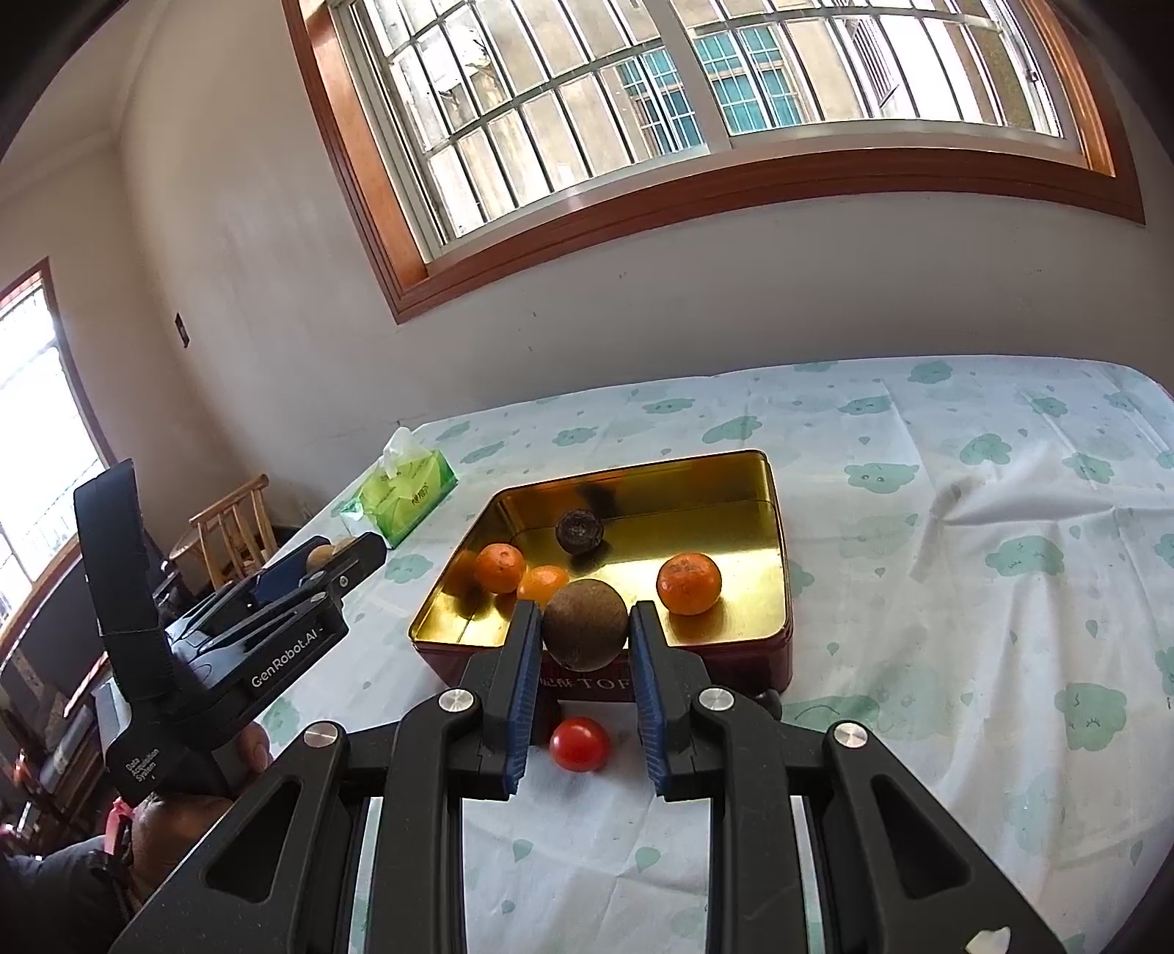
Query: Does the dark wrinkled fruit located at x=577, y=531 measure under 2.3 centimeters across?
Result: no
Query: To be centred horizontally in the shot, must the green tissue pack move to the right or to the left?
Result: right
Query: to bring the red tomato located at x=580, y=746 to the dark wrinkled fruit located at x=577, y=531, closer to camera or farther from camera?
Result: farther
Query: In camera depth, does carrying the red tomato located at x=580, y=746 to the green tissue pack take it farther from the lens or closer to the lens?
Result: farther
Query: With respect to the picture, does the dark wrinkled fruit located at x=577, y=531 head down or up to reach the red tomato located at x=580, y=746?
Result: down
